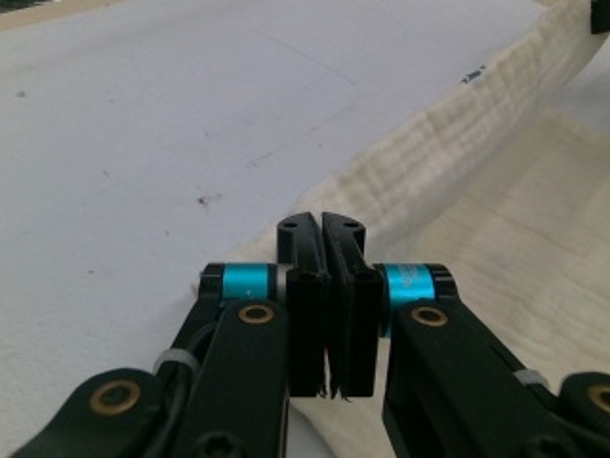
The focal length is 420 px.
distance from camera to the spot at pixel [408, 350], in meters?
~0.068 metres.
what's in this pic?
A black two-jaw gripper is in front of a cream cloth lying on a pale surface.
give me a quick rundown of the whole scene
A black gripper with shiny blue collars reaches in from the bottom, its two jaws nearly together. A wrinkled cream cloth covers the right side, with a raised edge running toward the top right. The left side is a mostly bare, pale surface with a few dark specks.
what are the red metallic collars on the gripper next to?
The collars are bright blue, not red, and they sit beside the jaws.
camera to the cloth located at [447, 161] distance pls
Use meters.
~0.200 metres.
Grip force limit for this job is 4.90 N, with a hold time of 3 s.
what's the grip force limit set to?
The grip force limit is 4.90 N.
